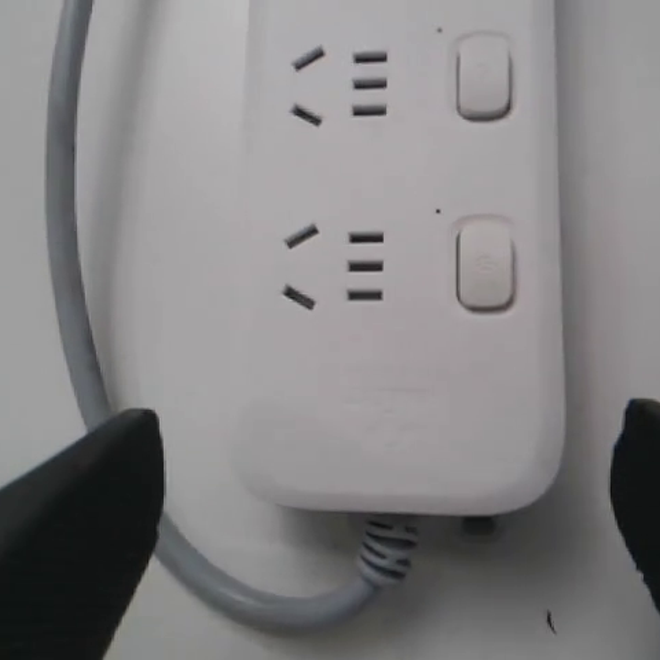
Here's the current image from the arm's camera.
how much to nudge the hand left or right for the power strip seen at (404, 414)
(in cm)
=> right: 0.3 centimeters
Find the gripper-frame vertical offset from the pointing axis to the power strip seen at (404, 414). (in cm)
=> up: 0.4 centimeters
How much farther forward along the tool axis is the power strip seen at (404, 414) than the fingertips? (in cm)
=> ~1.6 centimeters
